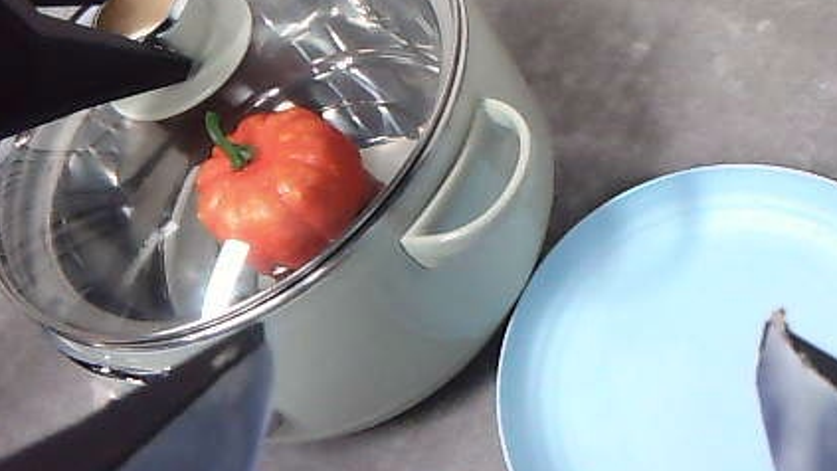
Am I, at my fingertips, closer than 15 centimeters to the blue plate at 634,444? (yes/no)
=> No.
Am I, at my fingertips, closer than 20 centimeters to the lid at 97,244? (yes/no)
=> No.
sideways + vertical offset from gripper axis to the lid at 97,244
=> Left by 19.7 centimeters, then down by 11.2 centimeters.
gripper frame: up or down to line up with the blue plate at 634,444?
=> Down.
